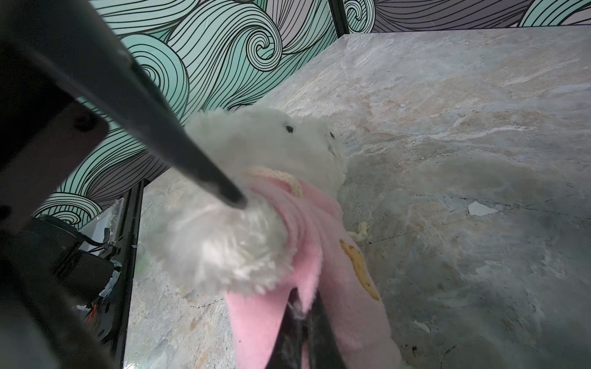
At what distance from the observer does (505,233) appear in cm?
17.4

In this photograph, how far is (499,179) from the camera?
7.97 inches

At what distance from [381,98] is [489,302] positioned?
11.94 inches

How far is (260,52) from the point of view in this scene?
1.952 feet

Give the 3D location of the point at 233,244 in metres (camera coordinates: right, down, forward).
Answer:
(-0.022, 0.019, 0.065)

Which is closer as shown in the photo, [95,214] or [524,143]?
[524,143]

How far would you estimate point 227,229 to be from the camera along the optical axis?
0.07 metres

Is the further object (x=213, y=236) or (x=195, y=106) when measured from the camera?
(x=195, y=106)

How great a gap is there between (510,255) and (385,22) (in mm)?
594

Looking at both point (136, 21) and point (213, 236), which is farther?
point (136, 21)

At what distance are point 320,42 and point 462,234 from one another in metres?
0.68

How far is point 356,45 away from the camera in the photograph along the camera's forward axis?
550mm

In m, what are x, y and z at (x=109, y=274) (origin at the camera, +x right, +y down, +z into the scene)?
(-0.308, 0.138, 0.328)

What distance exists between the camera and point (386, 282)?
0.19 m

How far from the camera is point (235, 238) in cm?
6.5

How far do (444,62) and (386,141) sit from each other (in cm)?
19.3

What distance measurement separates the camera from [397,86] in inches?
14.38
